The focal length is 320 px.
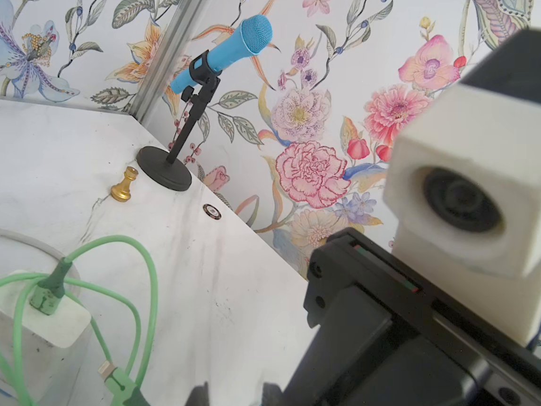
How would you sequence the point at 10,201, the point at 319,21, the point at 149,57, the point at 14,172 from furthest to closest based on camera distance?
1. the point at 149,57
2. the point at 319,21
3. the point at 14,172
4. the point at 10,201

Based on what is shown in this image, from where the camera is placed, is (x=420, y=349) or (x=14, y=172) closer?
(x=420, y=349)

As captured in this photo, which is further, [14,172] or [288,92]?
[288,92]

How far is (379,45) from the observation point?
642mm

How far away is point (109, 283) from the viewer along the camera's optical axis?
1.048ft

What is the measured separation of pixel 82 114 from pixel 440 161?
0.63 m

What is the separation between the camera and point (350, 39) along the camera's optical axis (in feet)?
2.14

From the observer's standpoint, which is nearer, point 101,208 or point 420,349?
point 420,349

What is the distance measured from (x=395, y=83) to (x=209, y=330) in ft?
1.78

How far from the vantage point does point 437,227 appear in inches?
3.13

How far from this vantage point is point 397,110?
649mm

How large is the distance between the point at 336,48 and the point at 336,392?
66.3cm

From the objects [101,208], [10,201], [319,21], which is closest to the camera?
[10,201]

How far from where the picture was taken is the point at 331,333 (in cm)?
11.0

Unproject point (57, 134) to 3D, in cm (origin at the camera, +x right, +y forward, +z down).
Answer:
(-32.4, 45.8, -9.7)

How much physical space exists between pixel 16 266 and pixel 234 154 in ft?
1.74

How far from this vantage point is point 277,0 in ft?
2.23

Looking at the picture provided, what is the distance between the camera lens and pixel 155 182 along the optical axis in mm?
550

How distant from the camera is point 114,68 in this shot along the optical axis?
2.122 ft

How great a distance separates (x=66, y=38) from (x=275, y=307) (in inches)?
21.40

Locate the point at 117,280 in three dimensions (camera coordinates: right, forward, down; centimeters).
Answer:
(-17.0, 33.0, 8.0)

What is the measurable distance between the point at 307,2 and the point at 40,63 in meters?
0.50

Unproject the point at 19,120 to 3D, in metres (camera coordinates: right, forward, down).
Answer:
(-0.355, 0.420, -0.109)
